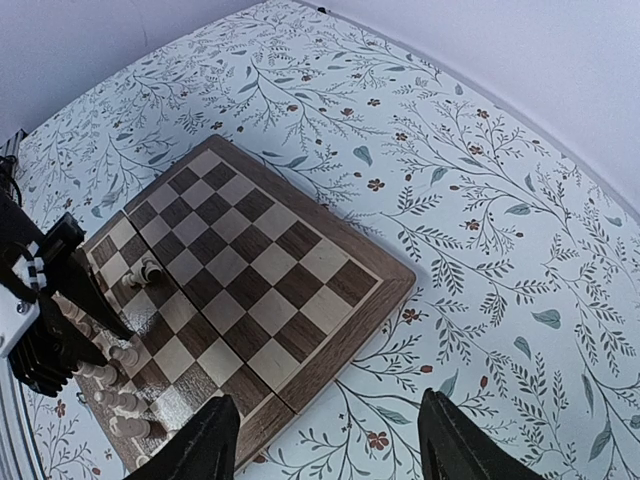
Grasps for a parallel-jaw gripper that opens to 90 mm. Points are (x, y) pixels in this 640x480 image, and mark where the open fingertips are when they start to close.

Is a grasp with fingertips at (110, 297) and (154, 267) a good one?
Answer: No

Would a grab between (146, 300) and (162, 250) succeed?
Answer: No

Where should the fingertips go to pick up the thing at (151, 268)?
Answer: [[139, 284], [169, 264]]

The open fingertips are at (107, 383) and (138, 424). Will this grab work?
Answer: No

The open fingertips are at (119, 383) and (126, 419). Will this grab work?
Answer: Yes

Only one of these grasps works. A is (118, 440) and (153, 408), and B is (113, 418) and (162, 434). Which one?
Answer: A

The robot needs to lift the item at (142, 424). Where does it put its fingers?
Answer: [[117, 442], [157, 409]]

